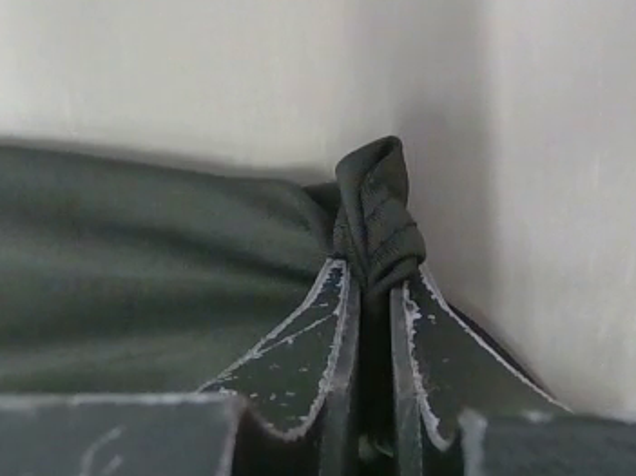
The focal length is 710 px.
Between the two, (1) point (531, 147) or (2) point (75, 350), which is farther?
(2) point (75, 350)

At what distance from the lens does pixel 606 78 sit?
128 mm

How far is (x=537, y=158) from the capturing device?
0.446 feet

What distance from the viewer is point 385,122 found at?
139 mm

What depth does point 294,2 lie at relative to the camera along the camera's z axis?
0.133 meters

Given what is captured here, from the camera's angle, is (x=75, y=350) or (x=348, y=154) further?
(x=75, y=350)

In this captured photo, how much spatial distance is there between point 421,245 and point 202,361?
0.180 feet

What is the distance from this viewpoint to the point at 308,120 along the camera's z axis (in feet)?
0.465

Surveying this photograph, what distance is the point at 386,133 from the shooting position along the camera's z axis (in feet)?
0.458

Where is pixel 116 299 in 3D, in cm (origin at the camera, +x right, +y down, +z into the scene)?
(-4.2, 1.2, 15.6)

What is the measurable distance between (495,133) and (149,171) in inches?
2.79

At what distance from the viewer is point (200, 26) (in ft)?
0.454

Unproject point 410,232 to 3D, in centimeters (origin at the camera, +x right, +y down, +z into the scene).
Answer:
(1.8, -0.1, 13.4)

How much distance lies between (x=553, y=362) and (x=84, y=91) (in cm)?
11.4

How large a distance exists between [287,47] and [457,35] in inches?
1.30

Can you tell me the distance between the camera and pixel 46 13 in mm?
143

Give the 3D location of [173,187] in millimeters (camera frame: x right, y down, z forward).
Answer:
(-29, -11, 149)

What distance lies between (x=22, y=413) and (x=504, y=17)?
0.114 meters

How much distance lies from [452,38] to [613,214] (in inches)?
1.89

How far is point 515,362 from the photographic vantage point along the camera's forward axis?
150mm
